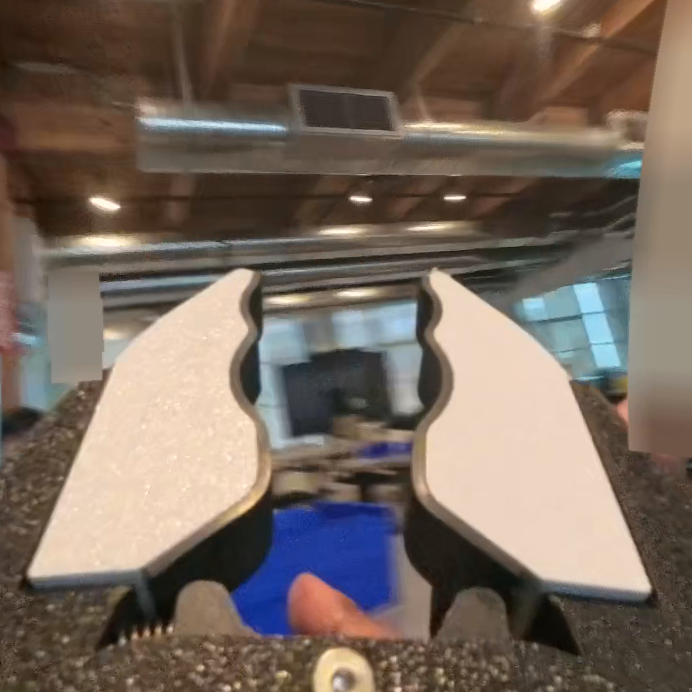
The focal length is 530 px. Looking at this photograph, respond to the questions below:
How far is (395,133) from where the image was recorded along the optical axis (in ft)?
10.216

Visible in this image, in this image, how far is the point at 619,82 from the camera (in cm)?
465.2

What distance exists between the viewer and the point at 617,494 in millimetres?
72

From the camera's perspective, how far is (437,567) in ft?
0.248

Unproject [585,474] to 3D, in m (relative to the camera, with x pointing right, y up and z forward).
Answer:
(0.033, -0.017, 0.075)

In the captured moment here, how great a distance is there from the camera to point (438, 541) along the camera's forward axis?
73mm

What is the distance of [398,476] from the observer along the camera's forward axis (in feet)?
11.767

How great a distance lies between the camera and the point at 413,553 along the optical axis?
0.257 feet

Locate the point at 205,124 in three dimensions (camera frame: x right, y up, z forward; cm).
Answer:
(-74.5, 118.2, 273.2)

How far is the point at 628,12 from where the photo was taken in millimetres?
3281

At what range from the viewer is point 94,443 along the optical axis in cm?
7.8

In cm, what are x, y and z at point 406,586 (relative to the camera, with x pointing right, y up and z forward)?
(7.2, -28.4, 66.1)
